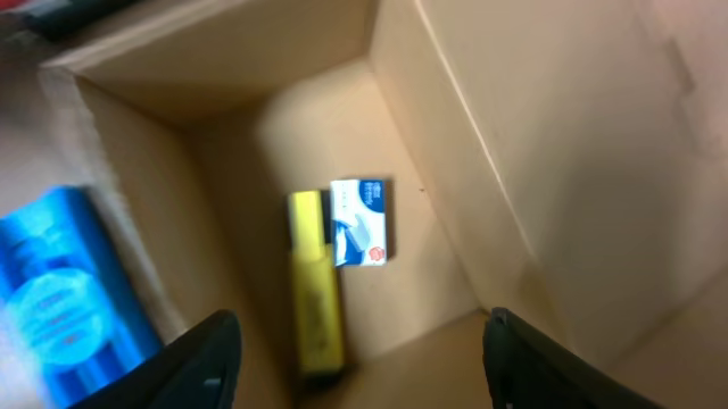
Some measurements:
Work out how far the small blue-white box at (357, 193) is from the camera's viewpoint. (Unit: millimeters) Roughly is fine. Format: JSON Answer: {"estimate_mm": 227}
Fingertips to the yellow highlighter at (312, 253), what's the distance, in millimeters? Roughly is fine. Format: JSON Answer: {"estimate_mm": 131}
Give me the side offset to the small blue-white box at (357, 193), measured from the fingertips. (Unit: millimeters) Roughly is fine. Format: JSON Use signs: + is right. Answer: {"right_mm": -3}
